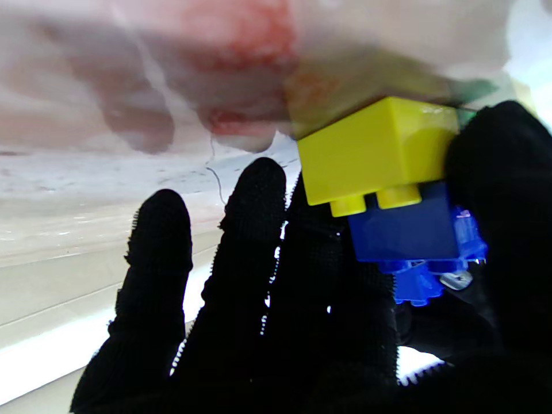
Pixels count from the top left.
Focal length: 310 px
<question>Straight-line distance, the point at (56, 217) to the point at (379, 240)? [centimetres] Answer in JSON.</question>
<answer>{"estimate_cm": 13.5}</answer>
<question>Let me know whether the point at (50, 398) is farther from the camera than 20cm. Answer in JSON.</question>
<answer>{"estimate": true}</answer>
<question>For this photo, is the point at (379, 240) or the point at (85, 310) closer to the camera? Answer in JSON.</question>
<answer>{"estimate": "point at (379, 240)"}</answer>
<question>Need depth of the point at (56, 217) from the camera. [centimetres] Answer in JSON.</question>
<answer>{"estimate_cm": 13.8}</answer>
